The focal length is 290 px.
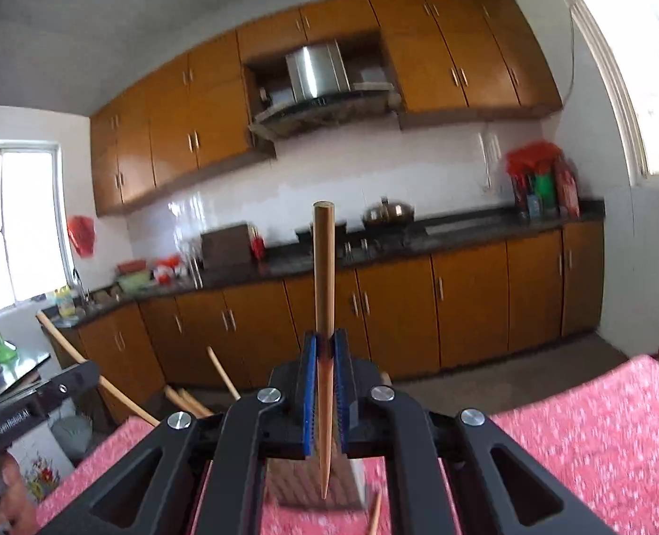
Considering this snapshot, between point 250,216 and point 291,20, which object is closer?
point 291,20

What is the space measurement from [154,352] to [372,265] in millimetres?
1638

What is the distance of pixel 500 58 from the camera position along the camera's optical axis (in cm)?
120.4

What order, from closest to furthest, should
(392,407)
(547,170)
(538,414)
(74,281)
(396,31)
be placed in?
(392,407) → (538,414) → (396,31) → (547,170) → (74,281)

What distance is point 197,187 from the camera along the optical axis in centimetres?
207.6

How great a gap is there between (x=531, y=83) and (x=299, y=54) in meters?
1.468

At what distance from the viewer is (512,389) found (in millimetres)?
1168

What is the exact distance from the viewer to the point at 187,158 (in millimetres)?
1644

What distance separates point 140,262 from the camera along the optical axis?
206.0 centimetres

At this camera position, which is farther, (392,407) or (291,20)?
(291,20)

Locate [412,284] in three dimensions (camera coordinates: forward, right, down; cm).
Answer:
(138.5, 40.8, 8.5)

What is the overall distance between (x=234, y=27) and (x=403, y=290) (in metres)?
2.077

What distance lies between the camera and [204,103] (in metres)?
1.550

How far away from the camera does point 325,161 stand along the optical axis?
6.168 ft

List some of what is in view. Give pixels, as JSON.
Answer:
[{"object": "pink flowered tabletop", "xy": [609, 430]}]

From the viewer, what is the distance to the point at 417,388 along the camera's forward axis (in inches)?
56.74

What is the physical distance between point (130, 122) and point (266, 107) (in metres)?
1.106

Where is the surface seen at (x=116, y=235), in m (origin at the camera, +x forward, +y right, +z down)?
(2.128, -1.933, -0.288)
